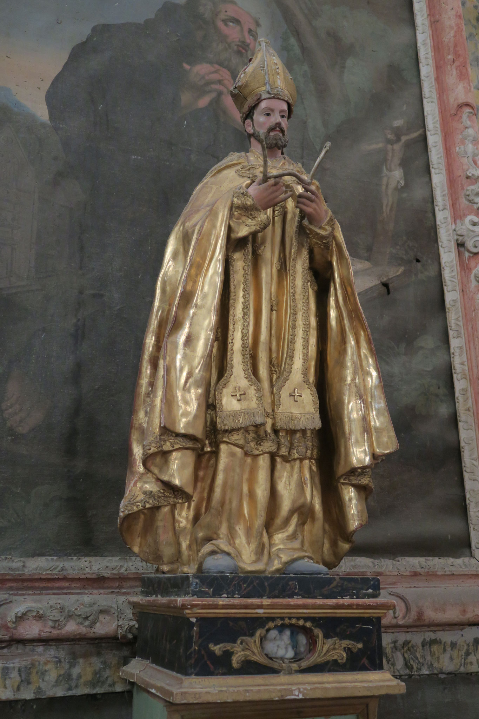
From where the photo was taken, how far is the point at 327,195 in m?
4.64

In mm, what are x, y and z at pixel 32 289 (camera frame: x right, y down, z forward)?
(-1128, -383, 3752)

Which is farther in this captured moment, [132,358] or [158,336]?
[132,358]

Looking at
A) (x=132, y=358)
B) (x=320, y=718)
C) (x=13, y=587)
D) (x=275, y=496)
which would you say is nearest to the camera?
(x=320, y=718)

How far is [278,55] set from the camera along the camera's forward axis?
187 inches

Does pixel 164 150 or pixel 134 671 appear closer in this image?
pixel 134 671

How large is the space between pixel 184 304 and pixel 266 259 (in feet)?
1.45

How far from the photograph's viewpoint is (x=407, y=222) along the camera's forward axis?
190 inches

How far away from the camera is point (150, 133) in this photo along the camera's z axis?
4.28 m

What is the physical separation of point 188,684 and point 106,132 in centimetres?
324

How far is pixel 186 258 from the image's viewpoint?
278cm

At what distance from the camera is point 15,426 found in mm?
3529

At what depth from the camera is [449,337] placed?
15.1ft

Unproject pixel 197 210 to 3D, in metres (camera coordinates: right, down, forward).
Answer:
(-0.17, -0.61, 2.83)

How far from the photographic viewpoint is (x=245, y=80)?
2.99m

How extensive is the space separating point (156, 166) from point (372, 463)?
8.11ft

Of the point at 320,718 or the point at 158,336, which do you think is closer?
the point at 320,718

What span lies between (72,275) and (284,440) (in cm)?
184

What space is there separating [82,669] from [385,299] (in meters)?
2.86

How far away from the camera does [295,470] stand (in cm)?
262

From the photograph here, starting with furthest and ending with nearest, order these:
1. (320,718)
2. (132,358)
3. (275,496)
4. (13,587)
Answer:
(132,358) → (13,587) → (275,496) → (320,718)

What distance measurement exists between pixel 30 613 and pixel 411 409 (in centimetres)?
256

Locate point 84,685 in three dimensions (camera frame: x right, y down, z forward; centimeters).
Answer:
(-71, 149, 316)
